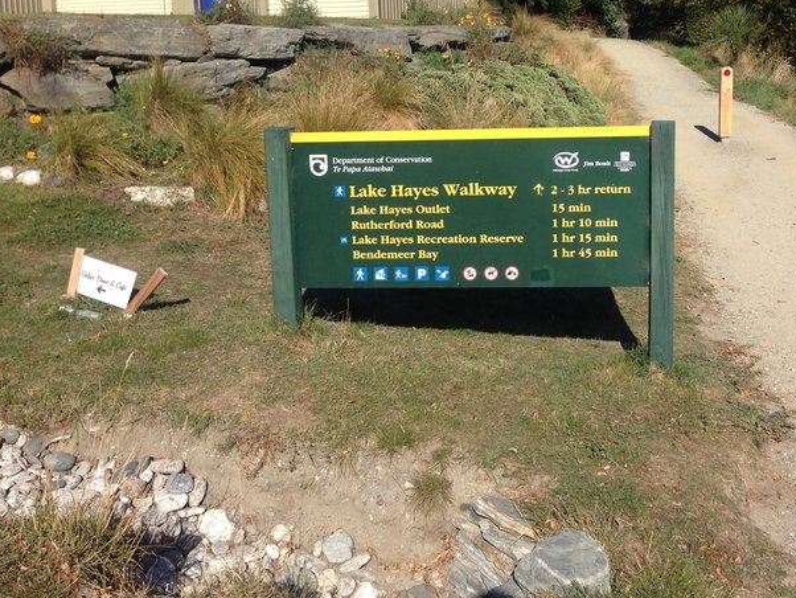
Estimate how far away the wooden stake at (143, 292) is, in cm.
589.1
